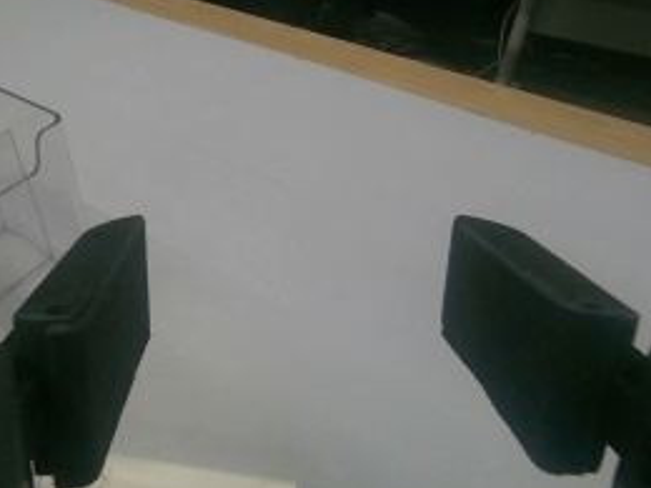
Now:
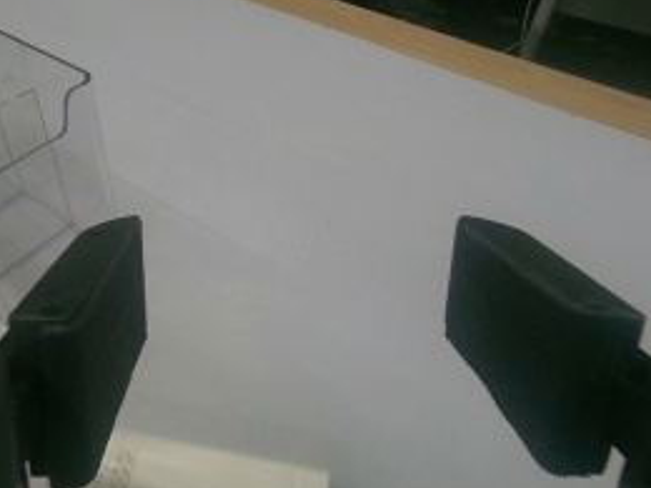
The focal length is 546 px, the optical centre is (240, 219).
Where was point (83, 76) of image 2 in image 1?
[54, 117]
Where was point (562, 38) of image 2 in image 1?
[538, 56]
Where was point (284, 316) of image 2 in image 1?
[256, 337]
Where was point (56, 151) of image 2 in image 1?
[29, 188]
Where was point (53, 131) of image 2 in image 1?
[29, 169]
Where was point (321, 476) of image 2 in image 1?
out of view
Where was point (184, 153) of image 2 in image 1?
[160, 185]
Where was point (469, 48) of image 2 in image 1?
[435, 73]
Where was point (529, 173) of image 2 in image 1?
[492, 191]
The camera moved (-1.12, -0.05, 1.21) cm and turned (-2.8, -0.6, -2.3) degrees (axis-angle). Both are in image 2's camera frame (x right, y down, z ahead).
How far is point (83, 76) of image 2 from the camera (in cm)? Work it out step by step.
Match in image 1: (54, 117)
Lens distortion: small
Without the rotation = (54, 117) rotated by (2.8, 0.6, 2.3) degrees = (63, 82)
Disparity in x = 63 − 83 = -20 px
Pixels from centre = 63 − 240 = -177 px
Depth = (focal length × move right − pixels from centre × move ahead) / disparity = (546 × (-1.12) − (-177) × 1.21) / (-20) = (-611.52 − (-214.17)) / (-20) = -397.35 / (-20) = 19.9 cm
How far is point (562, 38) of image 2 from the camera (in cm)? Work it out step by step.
Match in image 1: (538, 56)
Lens distortion: small
Without the rotation = (538, 56) rotated by (2.8, 0.6, 2.3) degrees = (557, 38)
Disparity in x = 557 − 562 = -5 px, too small to triangulate
Depth by eye ≈ 184.8 cm
